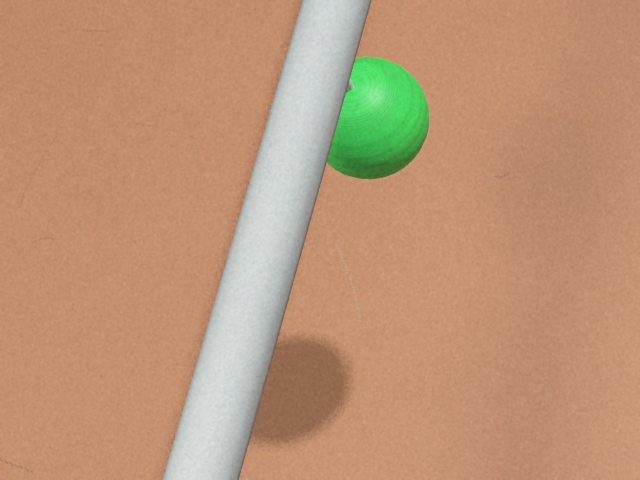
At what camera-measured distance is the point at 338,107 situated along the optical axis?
77.1 centimetres

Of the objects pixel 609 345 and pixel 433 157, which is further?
pixel 433 157

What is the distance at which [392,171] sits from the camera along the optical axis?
2.689 feet

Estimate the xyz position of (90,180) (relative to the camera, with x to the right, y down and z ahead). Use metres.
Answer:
(-0.093, -0.024, 1.026)

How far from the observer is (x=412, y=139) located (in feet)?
2.668

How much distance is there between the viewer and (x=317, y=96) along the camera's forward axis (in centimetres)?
76.5

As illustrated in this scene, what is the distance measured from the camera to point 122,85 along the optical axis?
3.431 feet

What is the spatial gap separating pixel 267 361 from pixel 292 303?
0.238m

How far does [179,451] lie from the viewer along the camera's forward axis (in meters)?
0.716

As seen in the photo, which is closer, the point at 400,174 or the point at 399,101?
the point at 399,101

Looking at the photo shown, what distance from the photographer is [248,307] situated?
73.3cm

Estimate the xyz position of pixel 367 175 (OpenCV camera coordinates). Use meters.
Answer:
(0.015, -0.021, 0.819)

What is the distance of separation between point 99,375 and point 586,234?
0.195 m

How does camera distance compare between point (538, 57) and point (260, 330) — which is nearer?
point (260, 330)

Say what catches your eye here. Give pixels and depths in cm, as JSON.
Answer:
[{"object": "ball", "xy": [379, 121], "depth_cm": 80.5}]

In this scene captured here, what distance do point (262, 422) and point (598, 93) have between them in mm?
182

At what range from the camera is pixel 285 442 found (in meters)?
0.941

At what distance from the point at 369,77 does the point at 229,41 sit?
0.788ft
